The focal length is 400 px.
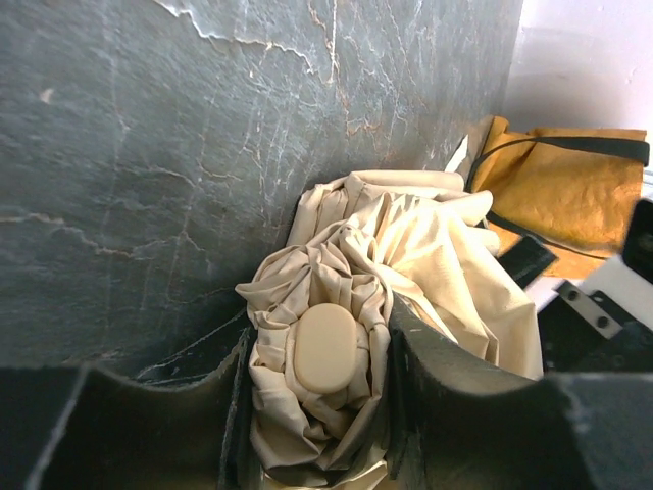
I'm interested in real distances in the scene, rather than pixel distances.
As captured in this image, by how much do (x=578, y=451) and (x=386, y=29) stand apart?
0.174 m

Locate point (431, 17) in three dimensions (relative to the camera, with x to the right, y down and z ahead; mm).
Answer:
(53, -124, 215)

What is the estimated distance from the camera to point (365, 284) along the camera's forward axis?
11.7 cm

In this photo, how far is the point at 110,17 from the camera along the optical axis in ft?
0.221

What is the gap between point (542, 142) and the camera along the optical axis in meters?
0.567

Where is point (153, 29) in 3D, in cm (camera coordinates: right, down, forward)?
(-3.4, -4.1, 7.5)

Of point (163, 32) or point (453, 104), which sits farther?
point (453, 104)

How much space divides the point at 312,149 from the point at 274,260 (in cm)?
4.4

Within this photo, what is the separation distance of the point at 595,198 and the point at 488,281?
1.604 ft

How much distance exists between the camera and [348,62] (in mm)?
148

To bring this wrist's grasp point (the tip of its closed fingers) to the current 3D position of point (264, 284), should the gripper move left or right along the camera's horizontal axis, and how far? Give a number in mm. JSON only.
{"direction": "left", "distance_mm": 18}

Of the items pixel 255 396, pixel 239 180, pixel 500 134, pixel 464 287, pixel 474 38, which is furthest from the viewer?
pixel 500 134

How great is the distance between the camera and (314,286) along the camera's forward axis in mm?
115

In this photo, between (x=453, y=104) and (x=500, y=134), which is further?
(x=500, y=134)

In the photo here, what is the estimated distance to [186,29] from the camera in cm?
8.1

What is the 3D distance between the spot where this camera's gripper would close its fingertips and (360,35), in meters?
0.100

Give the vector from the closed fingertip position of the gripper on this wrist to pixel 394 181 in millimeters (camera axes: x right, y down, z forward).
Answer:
(29, -48, 26)

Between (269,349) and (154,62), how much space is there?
0.068 metres

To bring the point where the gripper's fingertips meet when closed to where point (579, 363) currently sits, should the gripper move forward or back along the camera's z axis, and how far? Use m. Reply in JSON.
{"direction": "forward", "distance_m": 0.046}

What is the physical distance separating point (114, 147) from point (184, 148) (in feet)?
0.058

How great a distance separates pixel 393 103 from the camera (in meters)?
0.205

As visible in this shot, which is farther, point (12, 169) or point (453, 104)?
point (453, 104)

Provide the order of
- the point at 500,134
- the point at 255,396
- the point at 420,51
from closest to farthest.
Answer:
the point at 255,396, the point at 420,51, the point at 500,134

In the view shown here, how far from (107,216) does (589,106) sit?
0.817 meters

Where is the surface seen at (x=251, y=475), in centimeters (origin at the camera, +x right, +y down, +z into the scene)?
(-1.8, 5.0, 8.7)

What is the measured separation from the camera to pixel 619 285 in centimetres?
19.8

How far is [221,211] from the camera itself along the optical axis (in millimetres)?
111
